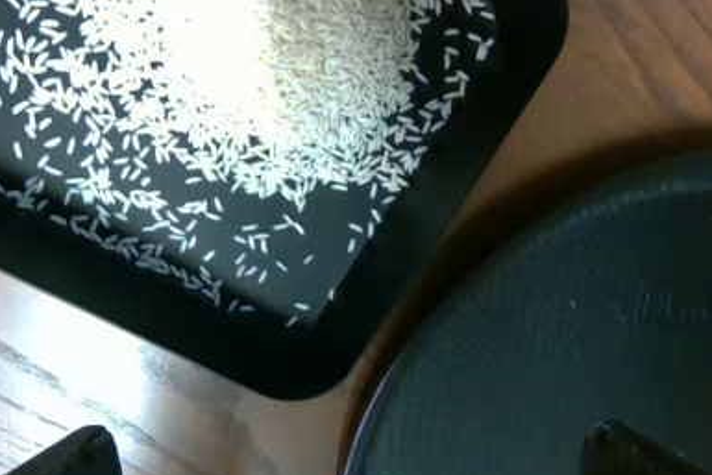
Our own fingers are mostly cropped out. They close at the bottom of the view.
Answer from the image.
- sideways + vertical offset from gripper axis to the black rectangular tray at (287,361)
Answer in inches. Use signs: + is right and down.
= (-1.0, 3.3)
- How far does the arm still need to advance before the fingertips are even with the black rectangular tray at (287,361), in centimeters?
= 13.5
